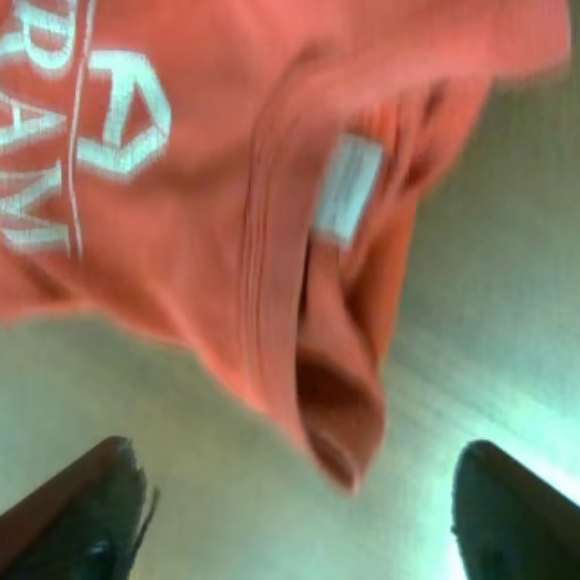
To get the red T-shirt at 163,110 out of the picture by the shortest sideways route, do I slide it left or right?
Left.
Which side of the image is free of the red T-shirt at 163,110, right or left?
Right.
